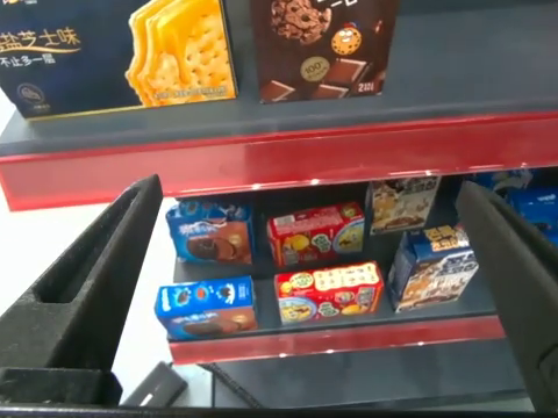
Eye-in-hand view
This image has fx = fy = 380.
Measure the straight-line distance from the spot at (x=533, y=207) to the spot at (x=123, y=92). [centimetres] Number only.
58
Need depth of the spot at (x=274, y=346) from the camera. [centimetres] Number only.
60
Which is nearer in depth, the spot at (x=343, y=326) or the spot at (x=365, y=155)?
spot at (x=365, y=155)
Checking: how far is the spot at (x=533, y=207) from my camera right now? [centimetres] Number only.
57
